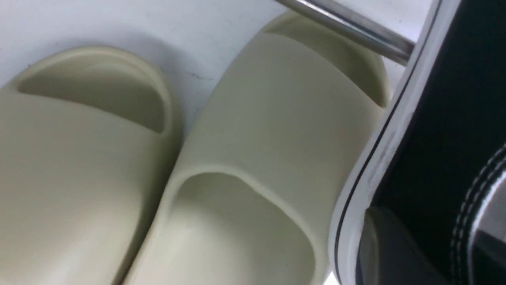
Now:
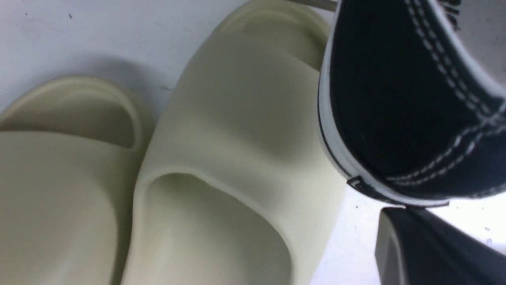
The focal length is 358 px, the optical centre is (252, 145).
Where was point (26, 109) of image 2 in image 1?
[51, 72]
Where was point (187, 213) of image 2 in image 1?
[208, 211]
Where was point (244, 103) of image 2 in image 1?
[298, 114]
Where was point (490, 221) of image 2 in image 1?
hidden
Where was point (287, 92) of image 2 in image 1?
[337, 109]
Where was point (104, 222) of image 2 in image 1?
[126, 208]
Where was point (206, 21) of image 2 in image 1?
[249, 17]
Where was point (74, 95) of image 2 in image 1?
[104, 67]
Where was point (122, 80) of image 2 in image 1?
[153, 60]
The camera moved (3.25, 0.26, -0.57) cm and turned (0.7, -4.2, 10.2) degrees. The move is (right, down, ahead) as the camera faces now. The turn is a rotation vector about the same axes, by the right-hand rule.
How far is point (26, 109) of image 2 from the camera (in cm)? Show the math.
Same point in image 1: (51, 72)
Lens distortion: small
With the camera's turn undone = (51, 72) rotated by (-0.7, 4.2, -10.2) degrees = (76, 112)
Shift in x = 76 - 26 = 50 px
Pixels from centre = 76 - 252 = -176 px
Depth = (focal length * move right - pixels from centre * move ahead) / shift = (358 * 3.25 - (-176) * (-0.57)) / 50 = (1163.5 - 100.32) / 50 = 1063.18 / 50 = 21.3 cm
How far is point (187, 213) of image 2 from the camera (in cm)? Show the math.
Same point in image 1: (208, 211)
Lens distortion: small
With the camera's turn undone = (208, 211) rotated by (-0.7, 4.2, -10.2) degrees = (247, 220)
Shift in x = 247 - 187 = 60 px
Pixels from centre = 247 - 252 = -5 px
Depth = (focal length * move right - pixels from centre * move ahead) / shift = (358 * 3.25 - (-5) * (-0.57)) / 60 = (1163.5 - 2.85) / 60 = 1160.65 / 60 = 19.3 cm
